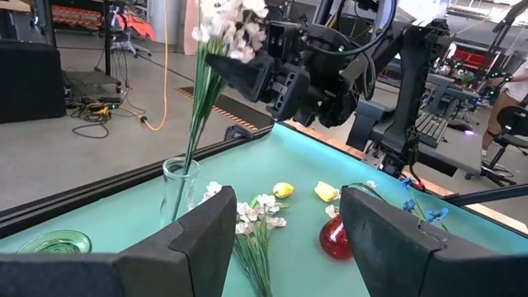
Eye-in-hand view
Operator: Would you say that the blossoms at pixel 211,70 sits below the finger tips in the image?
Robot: No
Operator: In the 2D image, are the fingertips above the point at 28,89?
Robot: No
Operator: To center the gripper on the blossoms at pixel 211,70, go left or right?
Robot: Left
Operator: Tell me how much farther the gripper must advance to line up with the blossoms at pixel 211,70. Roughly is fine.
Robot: 23 cm
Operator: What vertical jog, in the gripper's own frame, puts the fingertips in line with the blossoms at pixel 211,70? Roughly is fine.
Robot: Up: 4 cm
